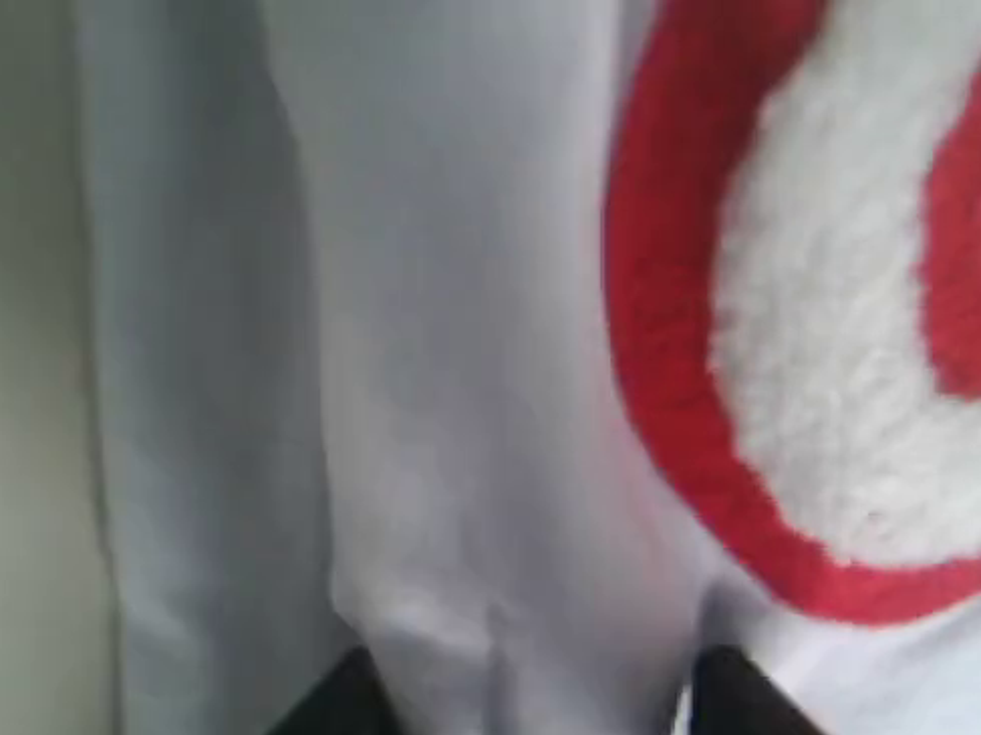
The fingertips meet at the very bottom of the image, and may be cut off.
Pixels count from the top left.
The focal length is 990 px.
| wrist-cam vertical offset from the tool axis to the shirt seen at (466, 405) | Up by 0.04 m. |
